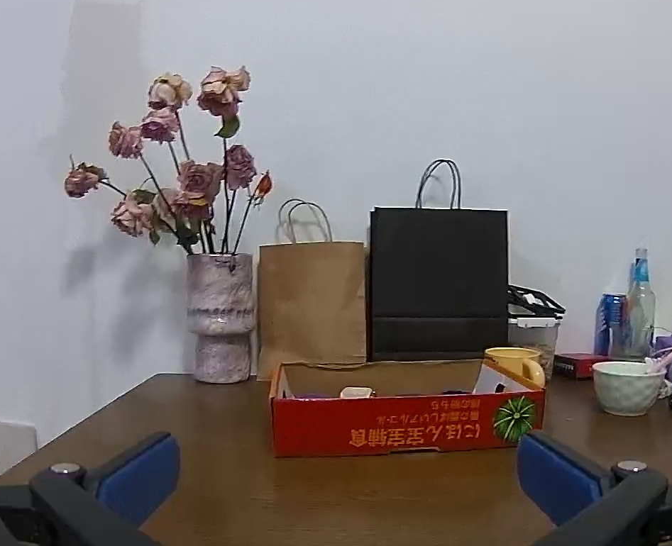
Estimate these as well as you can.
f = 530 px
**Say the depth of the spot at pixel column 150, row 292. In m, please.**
1.059 m

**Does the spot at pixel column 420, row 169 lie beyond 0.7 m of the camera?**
Yes

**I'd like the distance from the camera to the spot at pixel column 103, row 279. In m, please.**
1.059 m

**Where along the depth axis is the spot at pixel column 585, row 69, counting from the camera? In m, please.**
1.036 m

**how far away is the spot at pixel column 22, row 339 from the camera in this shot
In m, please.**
1.063 m

